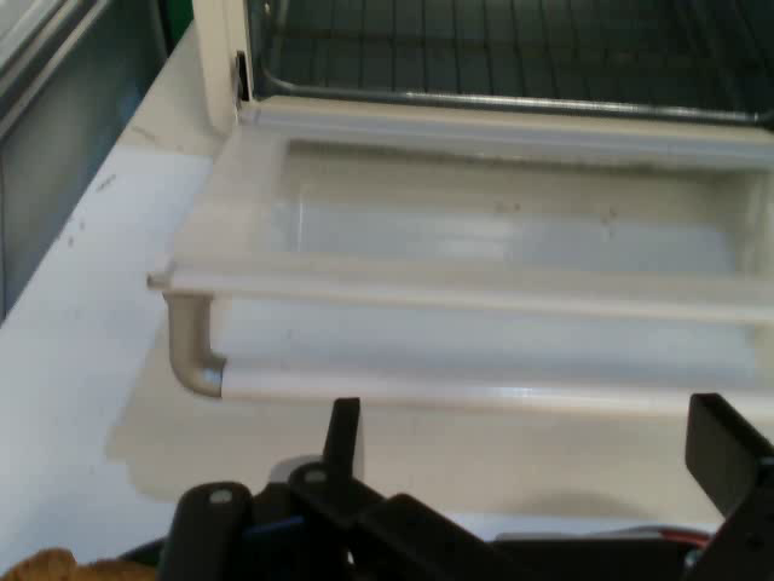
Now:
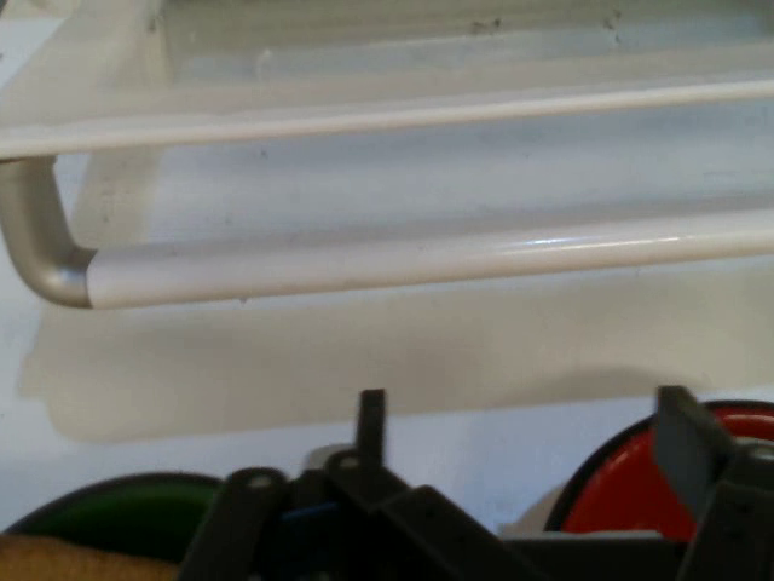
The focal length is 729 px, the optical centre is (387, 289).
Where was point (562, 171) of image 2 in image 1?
[559, 331]
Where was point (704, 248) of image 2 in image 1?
[661, 414]
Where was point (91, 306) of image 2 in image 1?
[221, 398]
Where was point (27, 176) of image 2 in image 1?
[198, 303]
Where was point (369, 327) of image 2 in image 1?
[394, 438]
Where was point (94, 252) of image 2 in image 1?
[225, 359]
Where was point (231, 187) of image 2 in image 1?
[294, 308]
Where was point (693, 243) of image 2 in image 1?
[654, 410]
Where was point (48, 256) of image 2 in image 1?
[199, 359]
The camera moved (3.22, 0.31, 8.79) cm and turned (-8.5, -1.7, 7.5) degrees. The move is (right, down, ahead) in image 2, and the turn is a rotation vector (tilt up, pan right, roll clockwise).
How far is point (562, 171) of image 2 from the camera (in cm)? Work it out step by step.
Match in image 1: (559, 331)
Lens distortion: small
With the camera's turn undone = (559, 331) rotated by (8.5, 1.7, -7.5) degrees = (580, 198)
Disparity in y = 198 - 171 = 27 px
Pixels from centre = 198 - 289 = -91 px
Depth = (focal length * move down - pixels from centre * move ahead) / disparity = (729 * 0.31 - (-91) * 8.79) / 27 = (225.99 - (-799.89)) / 27 = 1025.88 / 27 = 38.0 cm
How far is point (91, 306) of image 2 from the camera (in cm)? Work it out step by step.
Match in image 1: (221, 398)
Lens distortion: small
With the camera's turn undone = (221, 398) rotated by (8.5, 1.7, -7.5) degrees = (254, 308)
Disparity in x = 254 - 91 = 163 px
Pixels from centre = 254 - 387 = -133 px
Depth = (focal length * move right - pixels from centre * move ahead) / disparity = (729 * 3.22 - (-133) * 8.79) / 163 = (2347.38 - (-1169.07)) / 163 = 3516.45 / 163 = 21.6 cm
